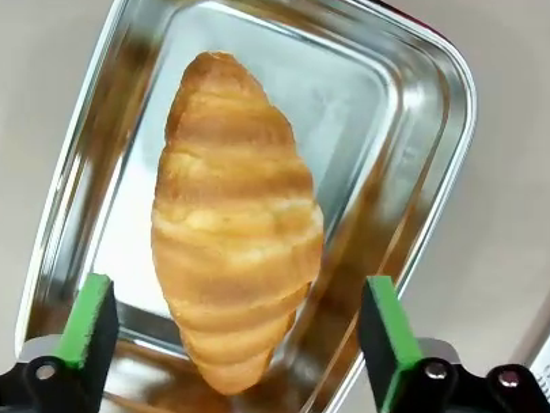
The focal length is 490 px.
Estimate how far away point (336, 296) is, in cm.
20.9
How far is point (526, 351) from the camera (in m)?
0.242
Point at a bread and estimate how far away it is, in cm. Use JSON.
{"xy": [236, 219], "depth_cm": 17.0}
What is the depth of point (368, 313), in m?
0.120
